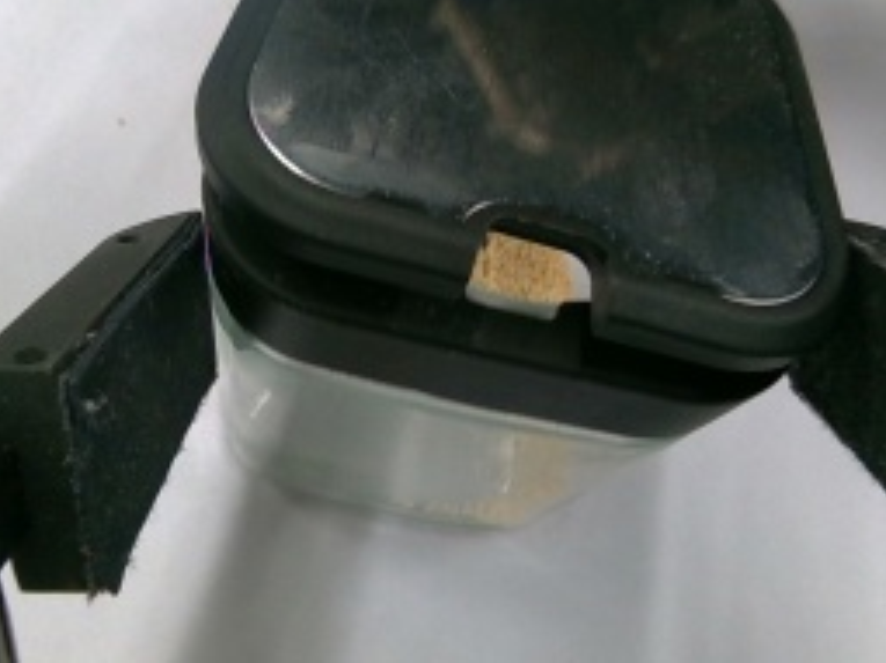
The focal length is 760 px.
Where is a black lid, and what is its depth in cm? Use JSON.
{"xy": [502, 64], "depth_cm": 8.4}
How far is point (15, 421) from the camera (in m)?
0.065
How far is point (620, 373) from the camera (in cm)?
8.9
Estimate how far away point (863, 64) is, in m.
0.252
